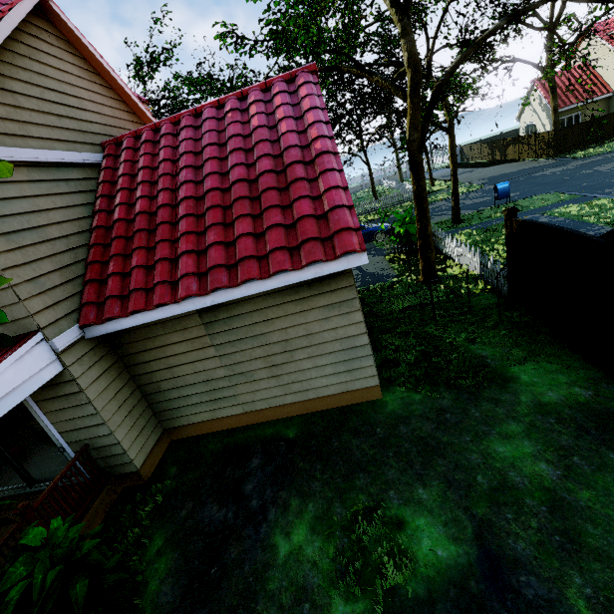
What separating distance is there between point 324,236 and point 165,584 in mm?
5638

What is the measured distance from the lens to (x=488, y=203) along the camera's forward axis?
19952 mm

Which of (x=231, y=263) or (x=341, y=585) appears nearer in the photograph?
(x=341, y=585)

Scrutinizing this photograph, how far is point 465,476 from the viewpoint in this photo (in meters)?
4.65

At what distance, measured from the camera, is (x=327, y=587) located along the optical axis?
3.92 m

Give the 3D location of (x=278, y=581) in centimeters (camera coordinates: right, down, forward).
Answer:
(-37, 359, 414)

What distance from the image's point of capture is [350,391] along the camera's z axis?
6661 millimetres

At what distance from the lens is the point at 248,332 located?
6.20 meters

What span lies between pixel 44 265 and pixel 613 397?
9585 millimetres

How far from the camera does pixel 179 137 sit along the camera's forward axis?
7113mm

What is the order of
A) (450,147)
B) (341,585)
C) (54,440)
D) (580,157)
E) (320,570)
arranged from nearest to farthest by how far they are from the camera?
1. (341,585)
2. (320,570)
3. (54,440)
4. (450,147)
5. (580,157)

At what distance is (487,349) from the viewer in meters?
7.06

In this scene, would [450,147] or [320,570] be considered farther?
[450,147]

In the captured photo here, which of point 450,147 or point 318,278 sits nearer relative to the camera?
point 318,278

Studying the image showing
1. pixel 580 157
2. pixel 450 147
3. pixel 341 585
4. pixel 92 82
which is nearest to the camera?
pixel 341 585

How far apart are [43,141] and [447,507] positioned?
925cm

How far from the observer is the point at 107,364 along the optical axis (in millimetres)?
6207

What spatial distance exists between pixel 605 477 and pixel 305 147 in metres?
6.80

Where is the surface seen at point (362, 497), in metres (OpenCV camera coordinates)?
(0.83, 2.88, 4.79)

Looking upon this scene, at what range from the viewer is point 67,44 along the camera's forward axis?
291 inches

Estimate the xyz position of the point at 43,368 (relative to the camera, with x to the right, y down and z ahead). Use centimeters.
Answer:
(-418, 97, 506)

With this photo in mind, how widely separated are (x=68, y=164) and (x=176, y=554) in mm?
7460

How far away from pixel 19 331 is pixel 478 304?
10.1 metres
